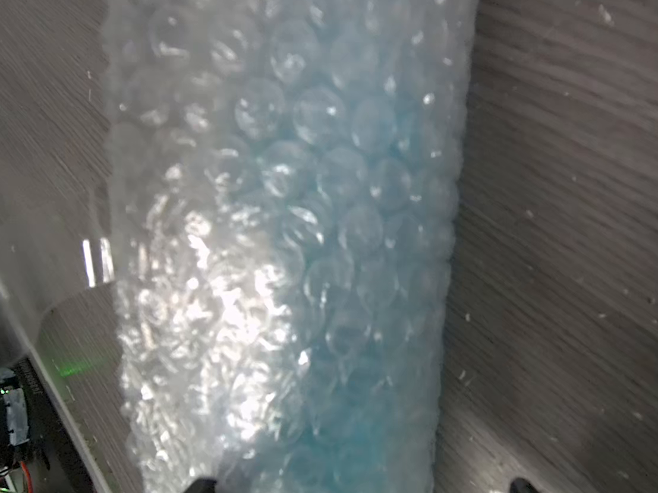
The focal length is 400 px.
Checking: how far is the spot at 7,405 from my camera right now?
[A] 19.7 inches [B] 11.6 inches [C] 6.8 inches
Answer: B
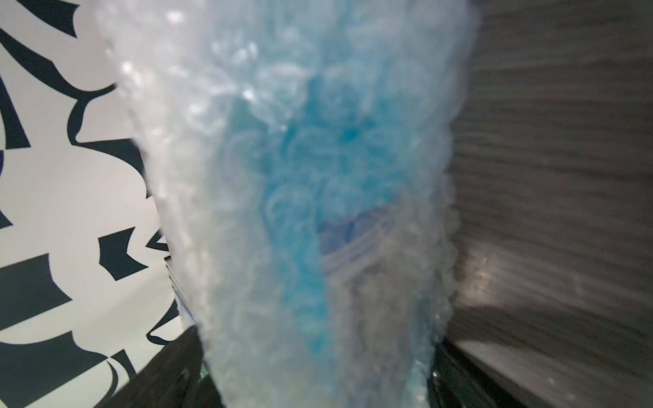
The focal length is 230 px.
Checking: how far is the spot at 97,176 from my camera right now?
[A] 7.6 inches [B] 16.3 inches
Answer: B
